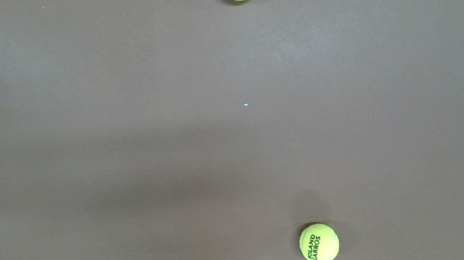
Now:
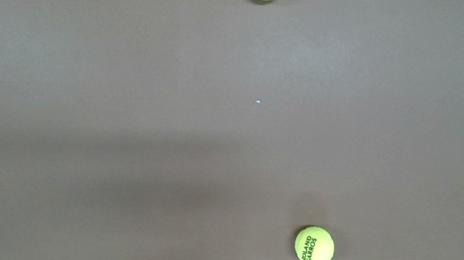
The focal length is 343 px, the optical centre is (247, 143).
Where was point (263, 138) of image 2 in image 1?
[255, 141]
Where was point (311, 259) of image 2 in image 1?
[317, 257]
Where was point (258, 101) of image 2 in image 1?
[245, 104]
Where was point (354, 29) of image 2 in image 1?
[335, 19]
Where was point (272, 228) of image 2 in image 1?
[274, 230]
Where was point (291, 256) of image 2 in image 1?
[297, 256]
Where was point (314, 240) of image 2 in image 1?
[318, 238]
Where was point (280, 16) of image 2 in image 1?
[257, 14]
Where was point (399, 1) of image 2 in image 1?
out of view
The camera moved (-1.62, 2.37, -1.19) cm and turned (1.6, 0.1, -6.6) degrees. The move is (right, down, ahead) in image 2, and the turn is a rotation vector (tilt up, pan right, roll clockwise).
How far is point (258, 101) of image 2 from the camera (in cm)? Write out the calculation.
Match in image 1: (245, 104)
Lens distortion: small
Corrected for the turn = (245, 104) rotated by (-1.6, -0.1, 6.6) degrees = (248, 114)
Parallax in y = 114 - 101 = 13 px
Pixels from centre = 114 - 143 = -29 px
Depth = (focal length * move down - pixels from centre * move ahead) / parallax = (343 * 2.37 - (-29) * (-1.19)) / 13 = (812.91 - 34.51) / 13 = 778.4 / 13 = 59.9 cm
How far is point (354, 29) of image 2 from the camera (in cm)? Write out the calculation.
Match in image 1: (335, 19)
Lens distortion: small
Corrected for the turn = (335, 19) rotated by (-1.6, -0.1, 6.6) degrees = (347, 41)
Parallax in y = 41 - 29 = 12 px
Pixels from centre = 41 - 143 = -102 px
Depth = (focal length * move down - pixels from centre * move ahead) / parallax = (343 * 2.37 - (-102) * (-1.19)) / 12 = (812.91 - 121.38) / 12 = 691.53 / 12 = 57.6 cm
